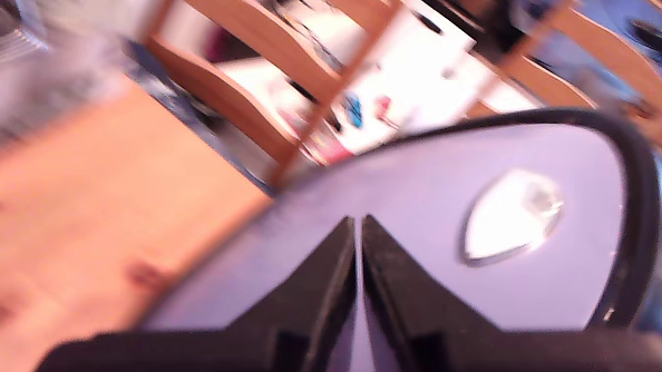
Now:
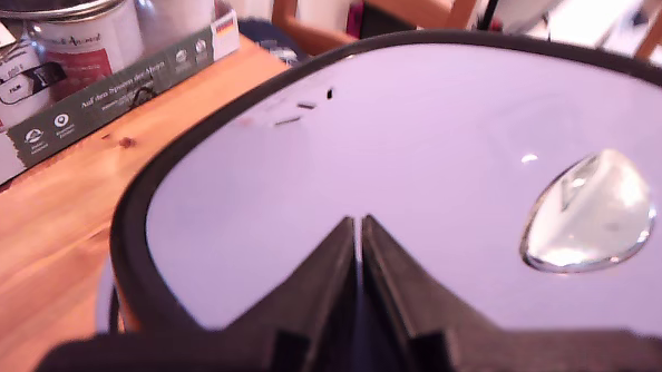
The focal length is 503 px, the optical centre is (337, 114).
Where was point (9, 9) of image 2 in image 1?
out of view
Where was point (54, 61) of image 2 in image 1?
out of view
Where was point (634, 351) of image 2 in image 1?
on the gripper
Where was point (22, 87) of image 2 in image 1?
out of view
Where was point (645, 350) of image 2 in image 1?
on the gripper
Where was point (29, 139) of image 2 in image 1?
out of view
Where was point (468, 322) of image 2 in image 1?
on the gripper
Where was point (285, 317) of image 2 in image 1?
on the gripper
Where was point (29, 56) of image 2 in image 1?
out of view
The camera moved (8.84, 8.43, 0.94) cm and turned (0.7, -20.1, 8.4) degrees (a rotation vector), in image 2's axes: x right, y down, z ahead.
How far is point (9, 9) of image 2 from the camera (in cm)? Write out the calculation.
Same point in image 1: out of view, so can't triangulate
Depth by eye ≈ 51.5 cm
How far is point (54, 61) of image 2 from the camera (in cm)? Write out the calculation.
Same point in image 1: out of view, so can't triangulate
Depth by eye ≈ 53.2 cm
